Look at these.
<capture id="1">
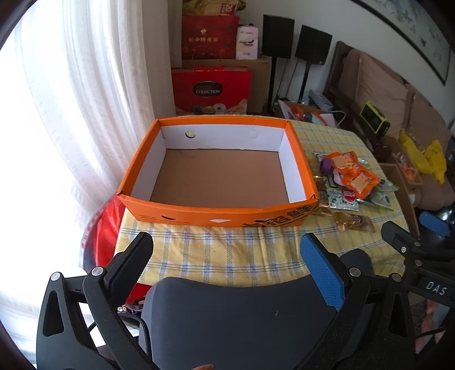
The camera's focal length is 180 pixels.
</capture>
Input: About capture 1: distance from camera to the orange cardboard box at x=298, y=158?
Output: 24.0 centimetres
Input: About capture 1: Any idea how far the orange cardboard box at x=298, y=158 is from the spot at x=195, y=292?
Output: 22.0 centimetres
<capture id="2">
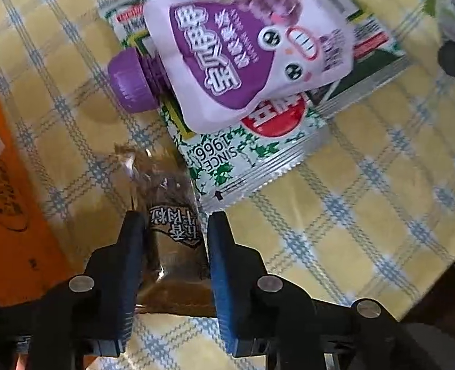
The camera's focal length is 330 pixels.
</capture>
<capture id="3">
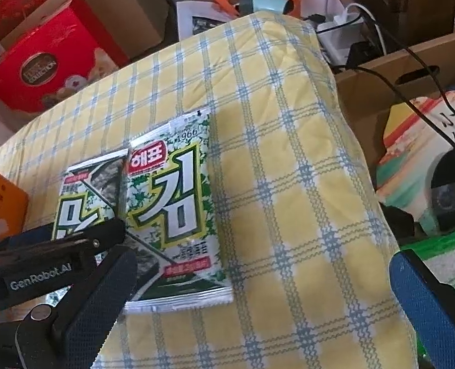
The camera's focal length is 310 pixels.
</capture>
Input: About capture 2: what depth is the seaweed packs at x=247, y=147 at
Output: 16.1 centimetres
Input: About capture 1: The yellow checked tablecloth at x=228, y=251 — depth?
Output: 22.1 centimetres
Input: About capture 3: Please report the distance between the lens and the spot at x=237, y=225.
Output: 19.0 centimetres
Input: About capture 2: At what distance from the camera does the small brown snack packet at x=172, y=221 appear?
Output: 11.8 centimetres
